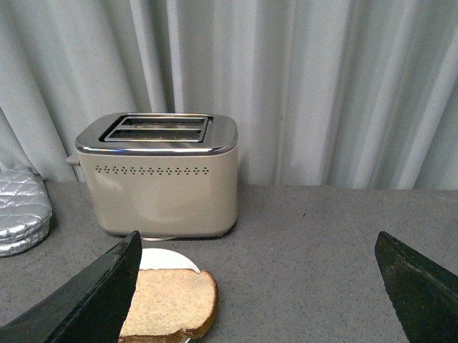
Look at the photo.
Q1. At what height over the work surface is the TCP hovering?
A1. 28.2 cm

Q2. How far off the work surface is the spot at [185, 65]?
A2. 26.0 cm

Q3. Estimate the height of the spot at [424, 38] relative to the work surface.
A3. 30.6 cm

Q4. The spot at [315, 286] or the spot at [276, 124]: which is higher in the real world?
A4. the spot at [276, 124]

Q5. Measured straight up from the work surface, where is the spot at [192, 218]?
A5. 5.5 cm

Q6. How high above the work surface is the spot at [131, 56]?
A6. 27.7 cm

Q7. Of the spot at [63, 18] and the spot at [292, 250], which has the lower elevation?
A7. the spot at [292, 250]

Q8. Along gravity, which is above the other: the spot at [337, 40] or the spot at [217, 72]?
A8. the spot at [337, 40]

